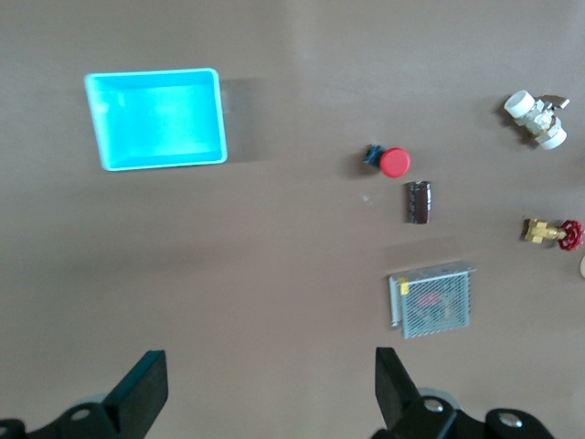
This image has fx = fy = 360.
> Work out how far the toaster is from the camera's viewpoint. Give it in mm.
I'd need a view that shows the toaster, and this one doesn't.
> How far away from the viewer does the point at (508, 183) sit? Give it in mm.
547 mm.
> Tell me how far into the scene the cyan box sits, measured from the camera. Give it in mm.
471 mm.
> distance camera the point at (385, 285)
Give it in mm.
572 mm.
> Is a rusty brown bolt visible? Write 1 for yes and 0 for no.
0
